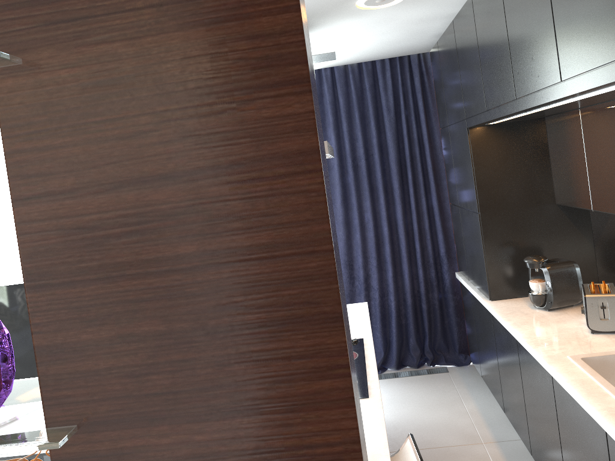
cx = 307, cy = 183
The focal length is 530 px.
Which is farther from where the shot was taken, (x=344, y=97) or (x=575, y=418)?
(x=344, y=97)

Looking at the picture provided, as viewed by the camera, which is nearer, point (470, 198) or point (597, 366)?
point (597, 366)

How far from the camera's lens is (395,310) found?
4.35 m

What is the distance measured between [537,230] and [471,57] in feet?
3.86

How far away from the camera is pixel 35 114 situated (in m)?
0.46

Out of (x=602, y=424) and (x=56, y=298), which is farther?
(x=602, y=424)

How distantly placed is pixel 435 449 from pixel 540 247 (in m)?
1.38

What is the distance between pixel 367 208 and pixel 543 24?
2.59m

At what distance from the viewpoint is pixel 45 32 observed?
456 mm

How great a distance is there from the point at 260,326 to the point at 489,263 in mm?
3155

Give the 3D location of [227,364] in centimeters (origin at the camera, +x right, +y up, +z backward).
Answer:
(-7, -16, -45)

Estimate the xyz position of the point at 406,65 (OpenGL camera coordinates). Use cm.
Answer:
(80, 96, -431)

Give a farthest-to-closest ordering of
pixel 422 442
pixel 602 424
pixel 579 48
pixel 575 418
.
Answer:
pixel 422 442 > pixel 575 418 > pixel 602 424 > pixel 579 48

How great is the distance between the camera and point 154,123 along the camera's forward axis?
45 cm

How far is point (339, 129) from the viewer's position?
441 cm

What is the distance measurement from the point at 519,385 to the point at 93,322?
9.82ft

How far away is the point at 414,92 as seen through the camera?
437 centimetres

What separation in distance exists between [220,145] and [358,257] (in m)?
4.03

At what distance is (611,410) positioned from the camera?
1.86m

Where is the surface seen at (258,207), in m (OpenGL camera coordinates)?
(-0.04, -0.02, -0.45)

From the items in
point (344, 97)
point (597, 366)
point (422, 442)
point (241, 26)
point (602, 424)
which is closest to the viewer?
point (241, 26)

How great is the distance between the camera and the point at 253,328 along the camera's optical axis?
0.45m

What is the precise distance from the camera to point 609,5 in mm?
1466
